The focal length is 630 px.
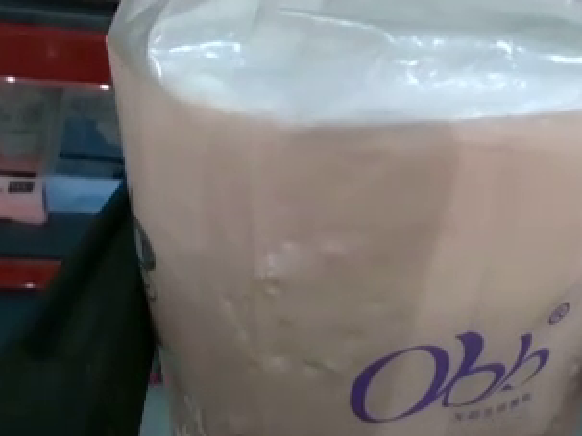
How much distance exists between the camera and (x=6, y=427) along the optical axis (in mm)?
72

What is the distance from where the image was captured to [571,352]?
0.300 ft

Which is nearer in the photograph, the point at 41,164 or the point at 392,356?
the point at 392,356

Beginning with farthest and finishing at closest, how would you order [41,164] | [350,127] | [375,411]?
[41,164] > [375,411] > [350,127]

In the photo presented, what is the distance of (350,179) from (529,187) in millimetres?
22

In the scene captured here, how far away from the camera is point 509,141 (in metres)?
0.071

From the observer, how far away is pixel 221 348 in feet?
0.289

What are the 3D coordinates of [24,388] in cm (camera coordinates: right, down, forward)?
(-3.2, 2.0, 7.7)

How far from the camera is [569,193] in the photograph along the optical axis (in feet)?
0.253

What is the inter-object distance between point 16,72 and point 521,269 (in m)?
0.404

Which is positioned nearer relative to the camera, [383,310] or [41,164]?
[383,310]

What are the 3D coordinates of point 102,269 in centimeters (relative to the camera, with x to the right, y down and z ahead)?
(-2.8, 0.8, 9.5)

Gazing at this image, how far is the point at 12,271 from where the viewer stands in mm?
773

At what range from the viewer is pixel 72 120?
2.608 ft

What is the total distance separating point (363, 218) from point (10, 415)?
0.046 meters

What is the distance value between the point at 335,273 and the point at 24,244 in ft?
2.503

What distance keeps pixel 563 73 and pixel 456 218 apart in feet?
0.067

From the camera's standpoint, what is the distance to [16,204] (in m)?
0.758

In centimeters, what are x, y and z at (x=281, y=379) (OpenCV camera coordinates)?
(-0.2, 2.2, 8.7)

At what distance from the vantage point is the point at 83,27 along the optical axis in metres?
0.397

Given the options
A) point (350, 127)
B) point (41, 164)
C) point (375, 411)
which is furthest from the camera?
point (41, 164)

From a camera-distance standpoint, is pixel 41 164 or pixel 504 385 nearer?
pixel 504 385
